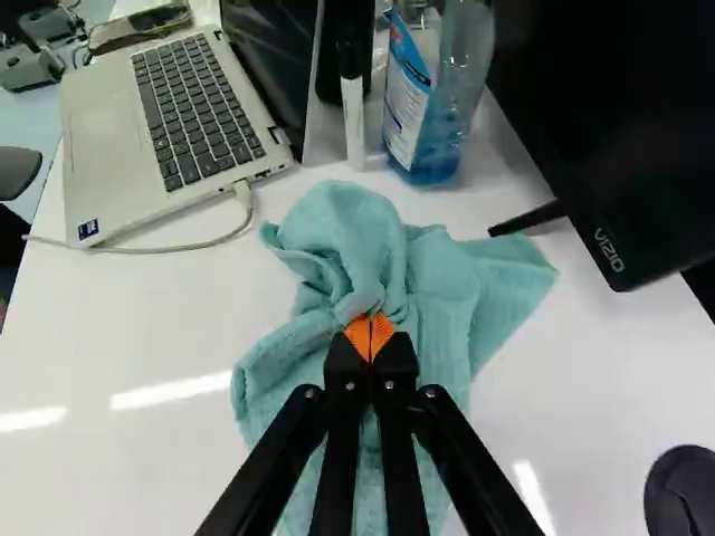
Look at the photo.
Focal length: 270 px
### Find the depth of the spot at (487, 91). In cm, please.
33.8 centimetres

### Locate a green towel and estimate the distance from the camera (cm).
(352, 240), 15.8 centimetres

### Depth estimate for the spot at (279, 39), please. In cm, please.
24.0 centimetres

